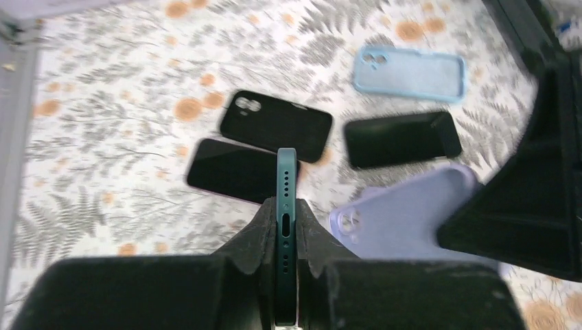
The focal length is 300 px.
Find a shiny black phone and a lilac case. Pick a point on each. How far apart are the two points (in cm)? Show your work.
Shiny black phone: pixel (233, 170), depth ≈ 38.9 cm
Lilac case: pixel (384, 226), depth ≈ 22.6 cm
Offset in the image plane ≈ 15.4 cm
Depth offset = 38.9 − 22.6 = 16.3 cm
Distance = √(offset in the image plane² + depth offset²) = √(15.4² + 16.3²) = 22.4 cm
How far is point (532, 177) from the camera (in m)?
0.151
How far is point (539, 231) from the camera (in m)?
0.148
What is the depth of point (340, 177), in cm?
38.3
